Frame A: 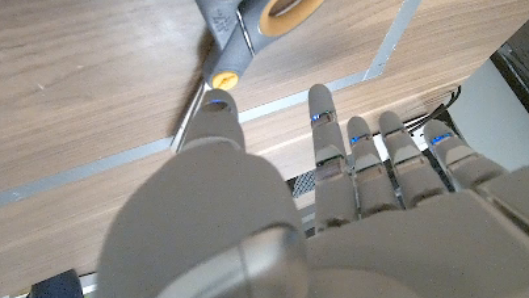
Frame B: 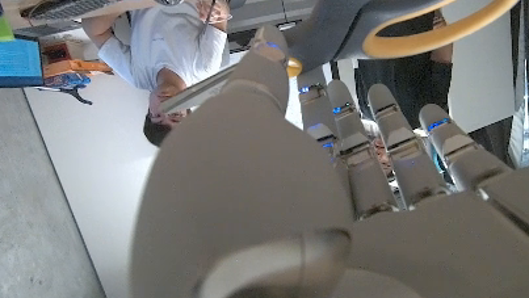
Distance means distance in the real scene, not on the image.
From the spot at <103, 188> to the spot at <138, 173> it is 9.3 inches.
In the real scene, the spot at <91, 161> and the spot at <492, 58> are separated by 102.0 inches, point to point.
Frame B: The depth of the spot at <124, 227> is 89.1 inches.
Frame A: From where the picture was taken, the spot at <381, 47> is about 9.7 inches away.
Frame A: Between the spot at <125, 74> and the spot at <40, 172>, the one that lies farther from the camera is the spot at <40, 172>.
